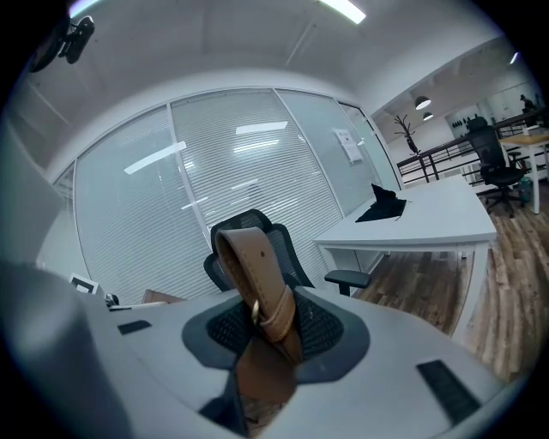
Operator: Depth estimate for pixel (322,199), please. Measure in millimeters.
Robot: 1090
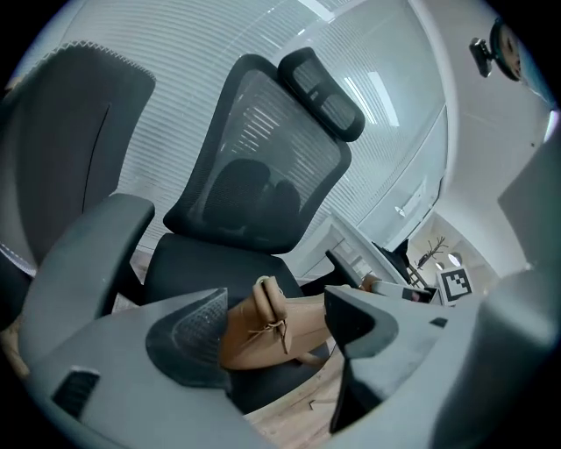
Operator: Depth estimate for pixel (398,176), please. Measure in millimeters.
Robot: 820
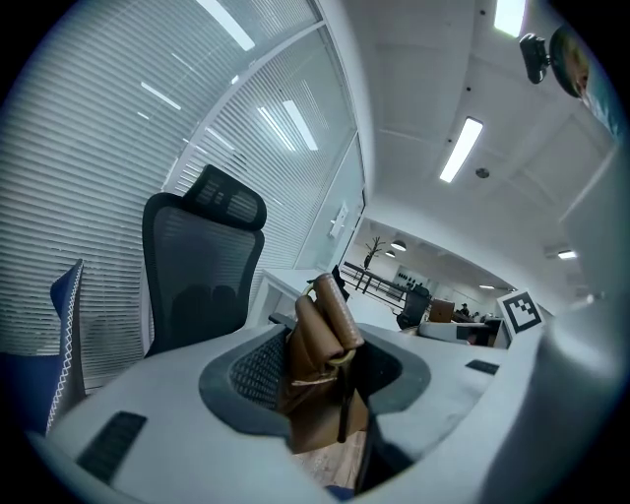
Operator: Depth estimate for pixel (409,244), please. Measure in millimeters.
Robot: 4316
